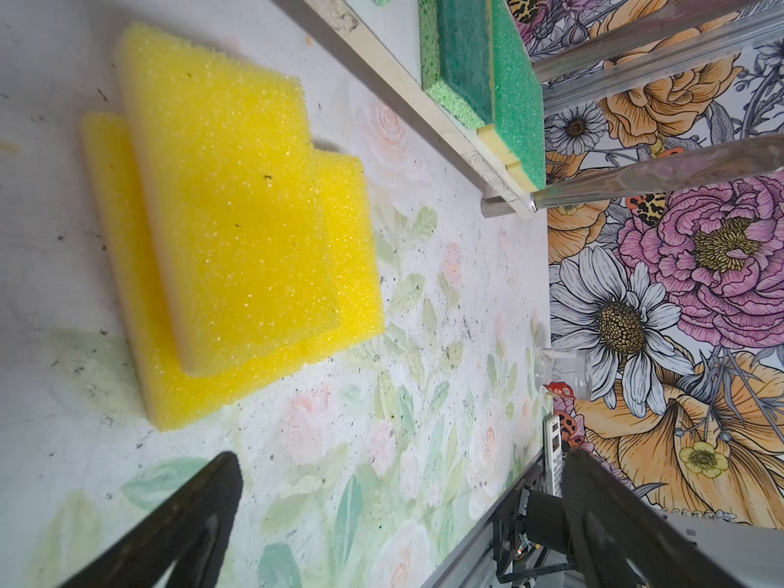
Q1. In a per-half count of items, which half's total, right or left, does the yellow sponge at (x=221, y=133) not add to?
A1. Right

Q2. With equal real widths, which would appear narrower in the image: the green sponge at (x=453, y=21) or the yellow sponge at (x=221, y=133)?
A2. The green sponge

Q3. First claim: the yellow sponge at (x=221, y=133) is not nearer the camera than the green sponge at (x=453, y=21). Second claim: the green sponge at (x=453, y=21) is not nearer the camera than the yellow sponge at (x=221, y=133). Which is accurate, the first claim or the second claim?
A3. The second claim

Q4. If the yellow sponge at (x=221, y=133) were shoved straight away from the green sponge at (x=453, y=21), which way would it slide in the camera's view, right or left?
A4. Left

